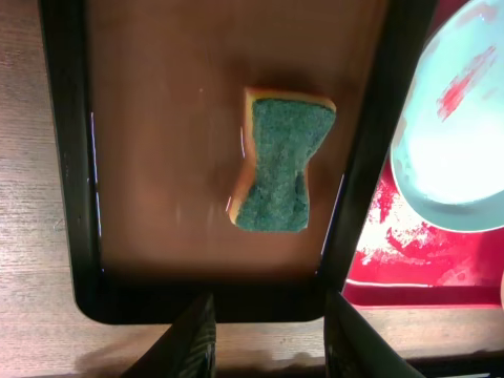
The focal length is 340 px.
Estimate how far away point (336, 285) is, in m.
0.264
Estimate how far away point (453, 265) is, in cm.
31.8
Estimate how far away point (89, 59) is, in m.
0.193
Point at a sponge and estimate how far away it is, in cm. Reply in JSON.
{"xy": [282, 159], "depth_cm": 21.4}
